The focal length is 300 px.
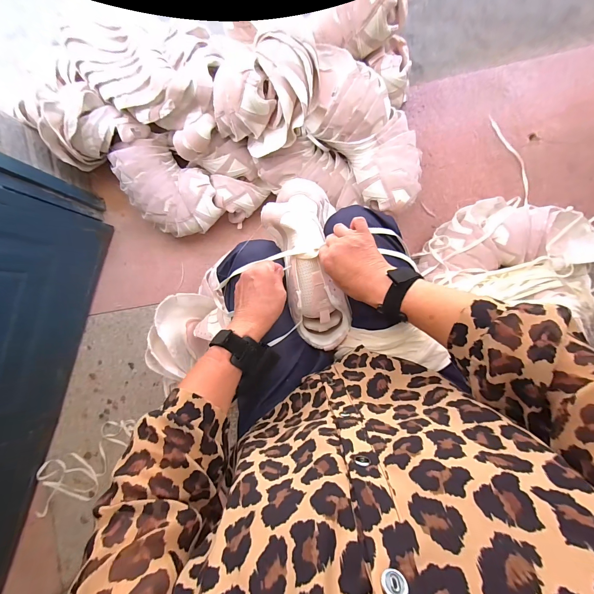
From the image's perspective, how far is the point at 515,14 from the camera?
0.867 meters

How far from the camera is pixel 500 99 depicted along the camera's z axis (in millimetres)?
854

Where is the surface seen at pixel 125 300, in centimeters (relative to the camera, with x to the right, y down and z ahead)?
(-54.9, 1.3, 94.7)

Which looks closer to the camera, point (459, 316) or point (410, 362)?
point (459, 316)

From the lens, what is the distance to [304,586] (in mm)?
144

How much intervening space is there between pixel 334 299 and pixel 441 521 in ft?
1.023

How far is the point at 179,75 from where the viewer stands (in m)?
0.695

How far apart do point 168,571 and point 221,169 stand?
0.811m

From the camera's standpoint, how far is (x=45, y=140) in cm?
76.8

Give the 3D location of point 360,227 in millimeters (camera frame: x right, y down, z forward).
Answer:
(84, -92, 390)

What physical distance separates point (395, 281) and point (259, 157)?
0.588m

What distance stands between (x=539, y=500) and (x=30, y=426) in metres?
1.113

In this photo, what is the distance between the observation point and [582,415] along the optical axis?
0.201 m

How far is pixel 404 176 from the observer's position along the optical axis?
0.674 m

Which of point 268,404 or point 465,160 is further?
point 465,160

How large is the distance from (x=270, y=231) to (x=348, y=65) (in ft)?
1.643

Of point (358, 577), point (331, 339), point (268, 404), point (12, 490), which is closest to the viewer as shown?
point (358, 577)

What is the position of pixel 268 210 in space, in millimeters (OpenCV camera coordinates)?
(-43, -131, 446)

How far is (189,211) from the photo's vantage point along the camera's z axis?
0.799 m

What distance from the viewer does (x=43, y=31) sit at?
1.004 m

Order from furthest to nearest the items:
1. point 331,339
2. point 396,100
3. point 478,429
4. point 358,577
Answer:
point 396,100
point 331,339
point 478,429
point 358,577

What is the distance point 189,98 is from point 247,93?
0.536 ft

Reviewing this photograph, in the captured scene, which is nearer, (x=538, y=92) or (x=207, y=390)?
(x=207, y=390)
